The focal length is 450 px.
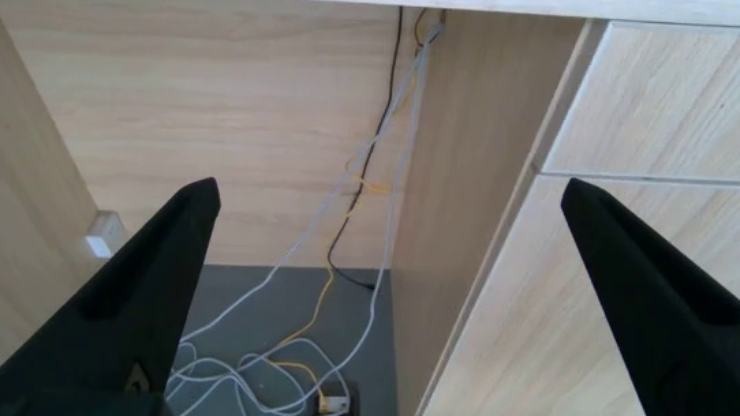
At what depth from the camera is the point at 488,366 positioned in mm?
673

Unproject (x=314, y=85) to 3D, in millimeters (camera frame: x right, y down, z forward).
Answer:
(-109, -244, 928)

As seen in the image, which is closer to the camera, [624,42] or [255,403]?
[624,42]

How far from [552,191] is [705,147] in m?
0.12

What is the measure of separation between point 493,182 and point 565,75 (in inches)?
6.65

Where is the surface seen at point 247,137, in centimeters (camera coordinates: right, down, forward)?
(-27.0, -15.4, 101.9)

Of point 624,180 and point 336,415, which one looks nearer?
point 624,180

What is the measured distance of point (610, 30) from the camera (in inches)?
11.01

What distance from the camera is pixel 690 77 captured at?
0.29 meters

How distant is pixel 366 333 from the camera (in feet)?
4.02

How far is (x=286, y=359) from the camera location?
1171 mm

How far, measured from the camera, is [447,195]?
28.05 inches

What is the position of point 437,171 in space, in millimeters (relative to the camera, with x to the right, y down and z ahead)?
(117, -59, 784)

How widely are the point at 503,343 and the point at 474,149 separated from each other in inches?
10.32

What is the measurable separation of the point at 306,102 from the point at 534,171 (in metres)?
0.63

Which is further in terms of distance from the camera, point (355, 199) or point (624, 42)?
point (355, 199)

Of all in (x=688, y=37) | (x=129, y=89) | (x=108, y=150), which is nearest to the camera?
(x=688, y=37)

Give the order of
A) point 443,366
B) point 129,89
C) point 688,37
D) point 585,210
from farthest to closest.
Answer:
1. point 129,89
2. point 443,366
3. point 688,37
4. point 585,210

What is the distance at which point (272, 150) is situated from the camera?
104.8cm

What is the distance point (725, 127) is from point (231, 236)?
3.733ft

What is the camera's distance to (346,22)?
836 millimetres

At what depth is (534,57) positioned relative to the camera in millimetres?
423

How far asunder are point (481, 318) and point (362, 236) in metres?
0.69
